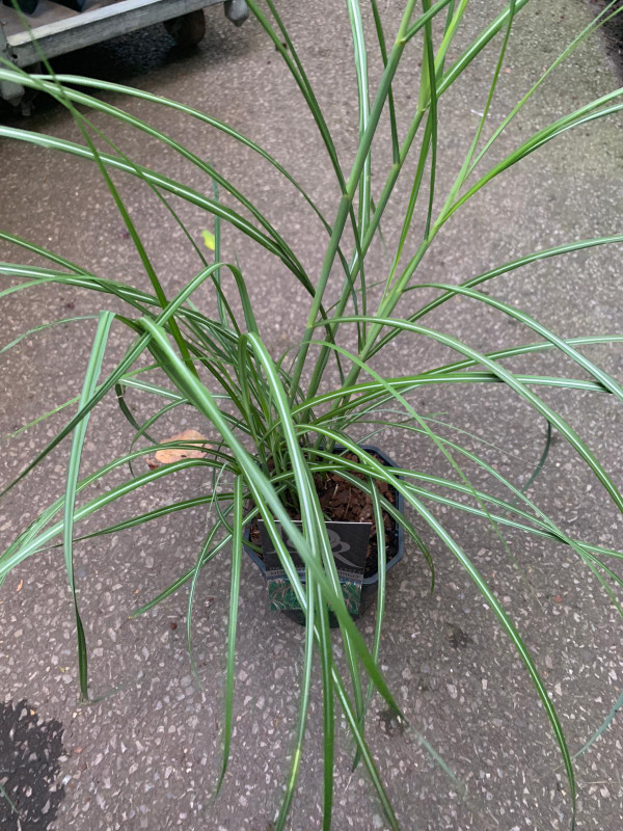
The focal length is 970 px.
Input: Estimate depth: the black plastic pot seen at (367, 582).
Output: 0.989 metres
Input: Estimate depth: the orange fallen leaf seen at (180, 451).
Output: 1.245 metres
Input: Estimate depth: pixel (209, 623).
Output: 1.124 metres
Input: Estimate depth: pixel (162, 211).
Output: 1.587 metres
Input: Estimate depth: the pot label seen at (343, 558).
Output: 0.972 metres
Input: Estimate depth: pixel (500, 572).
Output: 1.163 metres
